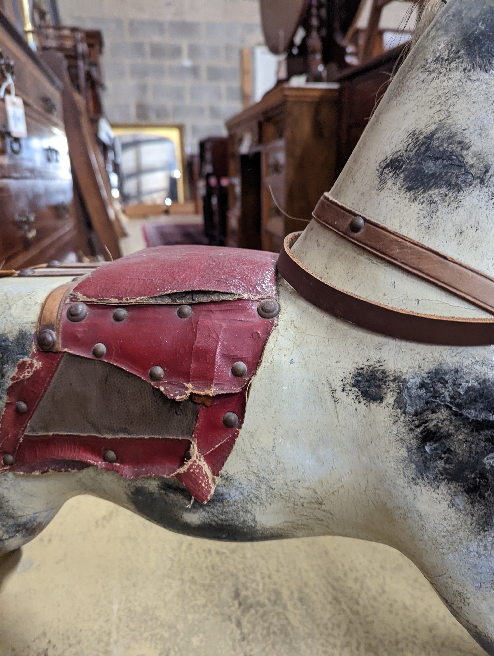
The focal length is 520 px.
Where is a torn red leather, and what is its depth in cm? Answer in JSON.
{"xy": [182, 275], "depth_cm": 54.3}
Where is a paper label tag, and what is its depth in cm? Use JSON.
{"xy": [16, 115], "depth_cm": 95.8}
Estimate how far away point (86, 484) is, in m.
0.570
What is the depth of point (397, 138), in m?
0.498
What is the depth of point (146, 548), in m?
0.758
